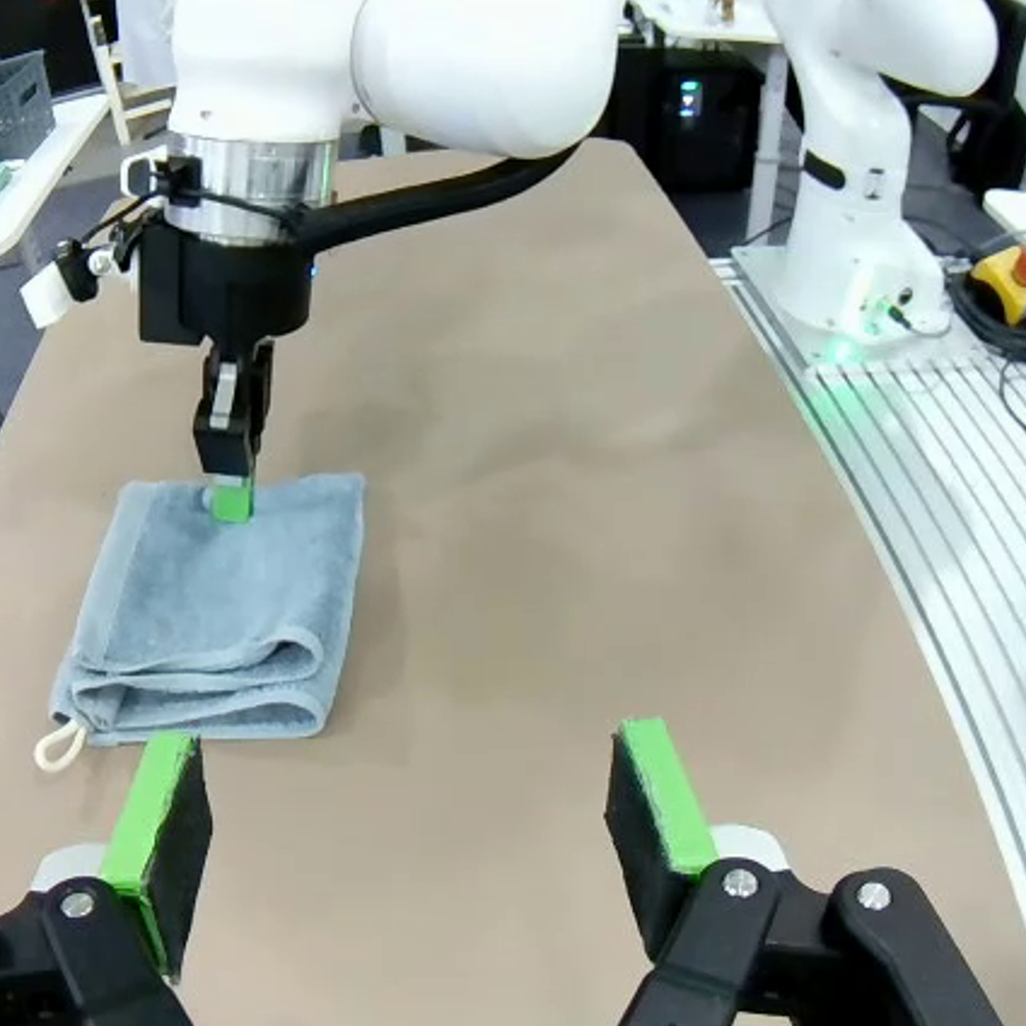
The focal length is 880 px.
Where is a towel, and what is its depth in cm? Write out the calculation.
Position in the image: (213, 626)
Endpoints: (81, 616), (351, 604)
Size in pixels = sqrt((351 - 81)^2 + (616 - 604)^2) = 270 px
Real size: about 15.4 cm
Distance = focal length * real size / size in pixels = 880 * 15.4 / 270 = 50.2 cm
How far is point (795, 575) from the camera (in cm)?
47.2
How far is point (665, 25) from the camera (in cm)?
164.6
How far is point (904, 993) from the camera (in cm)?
7.7
